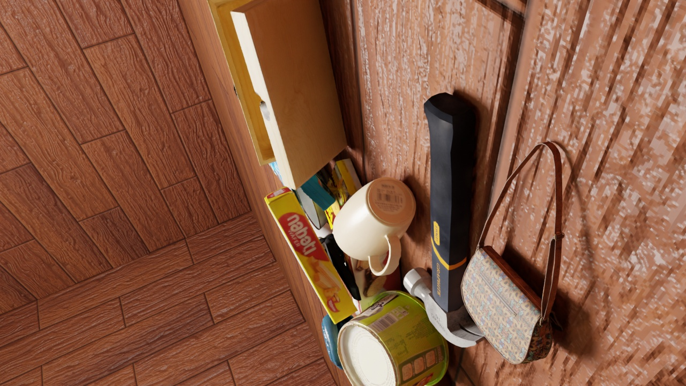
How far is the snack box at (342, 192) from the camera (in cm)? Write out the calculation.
Edge pixels: (340, 159), (331, 228)
Physical size across the line of sight ~ 11.4 cm
Apparent size = sqrt((340 - 331)**2 + (228 - 159)**2) = 70 px
Focal length ~ 490 px
Distance = focal length * physical size / apparent size = 490 * 11.4 / 70 = 79.8 cm
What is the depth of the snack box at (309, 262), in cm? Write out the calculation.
Edge pixels: (275, 191), (346, 317)
Physical size across the line of sight ~ 21.4 cm
Apparent size = sqrt((346 - 275)**2 + (317 - 191)**2) = 145 px
Distance = focal length * physical size / apparent size = 490 * 21.4 / 145 = 72.3 cm
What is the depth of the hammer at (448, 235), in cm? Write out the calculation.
Edge pixels: (440, 92), (448, 341)
Physical size across the line of sight ~ 25.2 cm
Apparent size = sqrt((448 - 440)**2 + (341 - 92)**2) = 249 px
Distance = focal length * physical size / apparent size = 490 * 25.2 / 249 = 49.6 cm
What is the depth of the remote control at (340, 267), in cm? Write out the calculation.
Edge pixels: (326, 236), (360, 299)
Physical size across the line of sight ~ 10.9 cm
Apparent size = sqrt((360 - 326)**2 + (299 - 236)**2) = 72 px
Distance = focal length * physical size / apparent size = 490 * 10.9 / 72 = 74.2 cm
